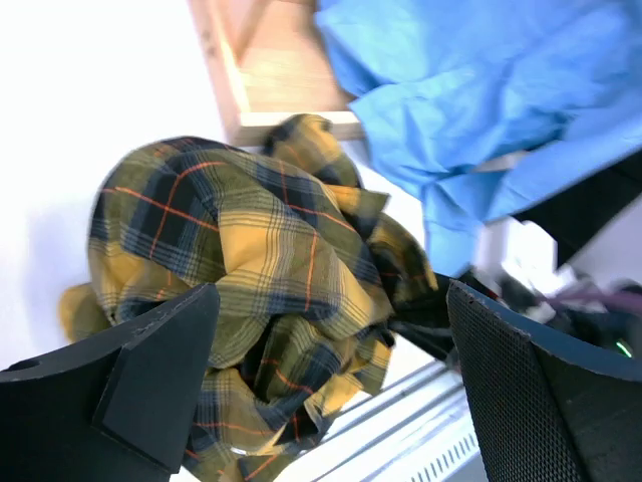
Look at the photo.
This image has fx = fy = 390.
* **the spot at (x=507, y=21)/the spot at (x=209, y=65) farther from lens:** the spot at (x=507, y=21)
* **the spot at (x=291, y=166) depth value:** 33.0 centimeters
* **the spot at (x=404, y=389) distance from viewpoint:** 48.8 centimeters
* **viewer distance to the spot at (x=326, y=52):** 57.4 centimeters
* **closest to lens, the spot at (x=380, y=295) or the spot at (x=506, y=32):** the spot at (x=380, y=295)
